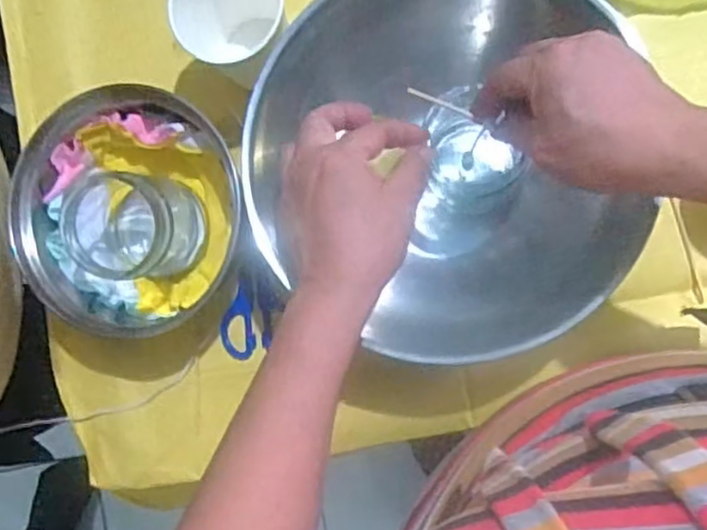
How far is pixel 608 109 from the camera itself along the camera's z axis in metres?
0.312

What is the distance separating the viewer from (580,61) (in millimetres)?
328

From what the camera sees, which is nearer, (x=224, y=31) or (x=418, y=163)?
(x=418, y=163)

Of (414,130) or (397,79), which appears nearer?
(414,130)

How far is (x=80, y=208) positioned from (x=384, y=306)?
231mm

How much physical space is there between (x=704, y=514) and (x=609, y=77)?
207mm

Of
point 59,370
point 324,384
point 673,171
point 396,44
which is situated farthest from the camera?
point 59,370

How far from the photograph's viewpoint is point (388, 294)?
0.464m

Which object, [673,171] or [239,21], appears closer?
[673,171]

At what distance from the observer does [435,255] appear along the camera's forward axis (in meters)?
0.485

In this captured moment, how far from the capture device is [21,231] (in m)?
0.467

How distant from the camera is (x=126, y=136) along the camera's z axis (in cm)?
48.5

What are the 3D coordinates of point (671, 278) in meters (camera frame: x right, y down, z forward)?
(0.217, 0.010, 0.470)

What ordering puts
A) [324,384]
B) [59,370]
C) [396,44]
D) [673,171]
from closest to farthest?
[673,171], [324,384], [396,44], [59,370]

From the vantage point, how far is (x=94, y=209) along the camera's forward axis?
1.651 ft

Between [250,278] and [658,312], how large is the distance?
28.6 cm

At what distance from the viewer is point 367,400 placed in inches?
19.14

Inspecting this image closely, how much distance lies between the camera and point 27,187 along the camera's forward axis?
47.1cm

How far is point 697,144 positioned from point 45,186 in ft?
1.323

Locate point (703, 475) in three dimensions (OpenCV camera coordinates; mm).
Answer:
(100, 61, 195)

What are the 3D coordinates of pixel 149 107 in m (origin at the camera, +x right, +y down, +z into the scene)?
(-0.139, -0.106, 0.478)

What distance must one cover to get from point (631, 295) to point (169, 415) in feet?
1.132

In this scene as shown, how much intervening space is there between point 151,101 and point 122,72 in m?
0.088
